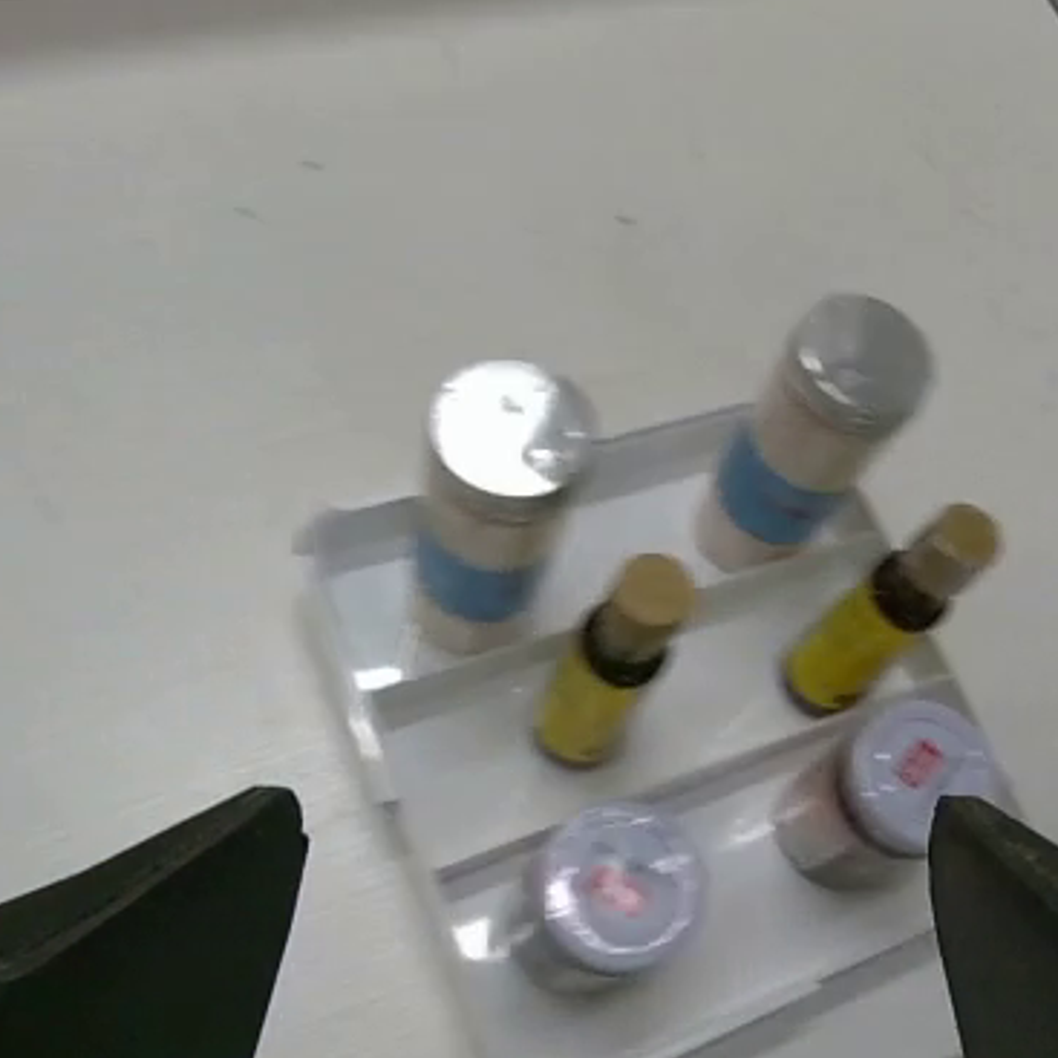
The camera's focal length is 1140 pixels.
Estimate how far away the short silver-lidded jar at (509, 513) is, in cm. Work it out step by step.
True span: about 4.9 cm
Edge pixels: (426, 486), (557, 529)
Apparent span = sqrt((557 - 426)^2 + (529 - 486)^2) = 138 px
Depth = focal length * true span / apparent span = 1140 * 4.9 / 138 = 40.5 cm
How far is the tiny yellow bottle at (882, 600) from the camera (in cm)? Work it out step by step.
True span: about 3.2 cm
Edge pixels: (862, 580), (917, 635)
Apparent span = sqrt((917 - 862)^2 + (635 - 580)^2) = 78 px
Depth = focal length * true span / apparent span = 1140 * 3.2 / 78 = 46.8 cm
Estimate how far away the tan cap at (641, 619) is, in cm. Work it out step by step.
True span: about 3.9 cm
Edge pixels: (623, 656), (672, 558)
Apparent span = sqrt((672 - 623)^2 + (656 - 558)^2) = 110 px
Depth = focal length * true span / apparent span = 1140 * 3.9 / 110 = 40.4 cm
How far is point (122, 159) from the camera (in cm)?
58.3
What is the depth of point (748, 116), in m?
0.690
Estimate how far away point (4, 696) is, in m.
0.477
